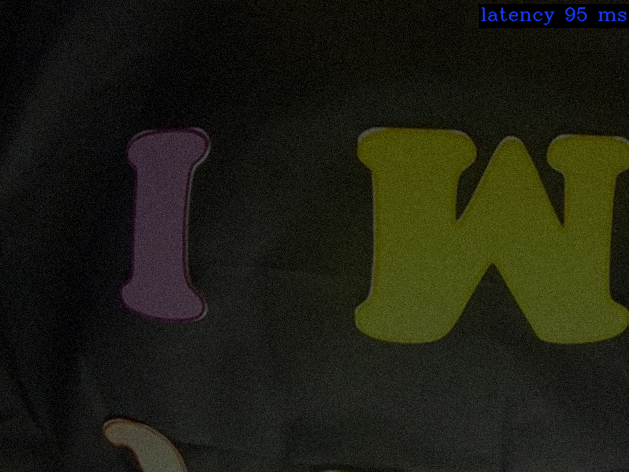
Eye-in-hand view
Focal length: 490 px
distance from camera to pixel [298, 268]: 62.9 cm
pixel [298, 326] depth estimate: 64.6 cm
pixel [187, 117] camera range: 65.0 cm
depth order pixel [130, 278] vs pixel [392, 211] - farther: pixel [130, 278]
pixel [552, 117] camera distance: 52.3 cm
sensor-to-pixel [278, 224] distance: 62.6 cm
